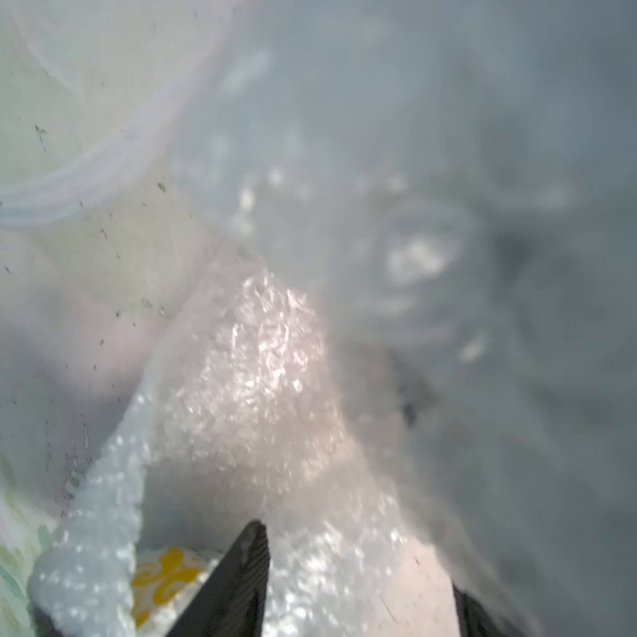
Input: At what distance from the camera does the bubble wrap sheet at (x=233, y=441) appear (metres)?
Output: Roughly 0.146m from the viewpoint.
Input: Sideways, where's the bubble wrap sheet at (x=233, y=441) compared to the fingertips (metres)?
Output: Probably 0.047m to the left.
